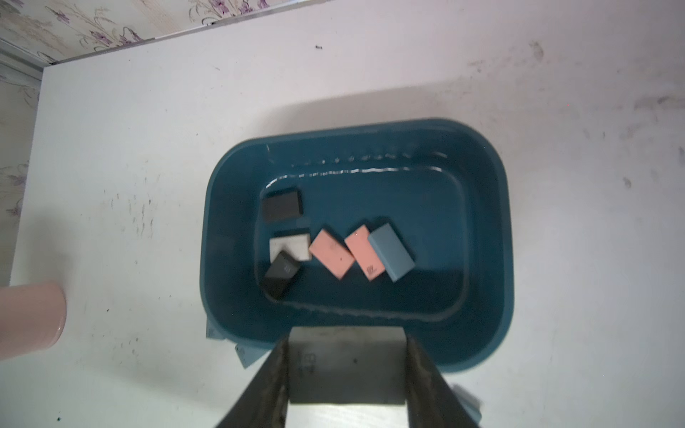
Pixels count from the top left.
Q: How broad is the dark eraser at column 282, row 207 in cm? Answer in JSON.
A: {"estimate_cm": 2.6}
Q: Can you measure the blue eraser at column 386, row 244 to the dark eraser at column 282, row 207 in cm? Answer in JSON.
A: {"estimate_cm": 11.8}
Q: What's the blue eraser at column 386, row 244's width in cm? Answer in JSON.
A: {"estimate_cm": 2.4}
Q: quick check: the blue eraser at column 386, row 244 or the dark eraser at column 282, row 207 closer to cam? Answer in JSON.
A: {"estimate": "blue eraser"}
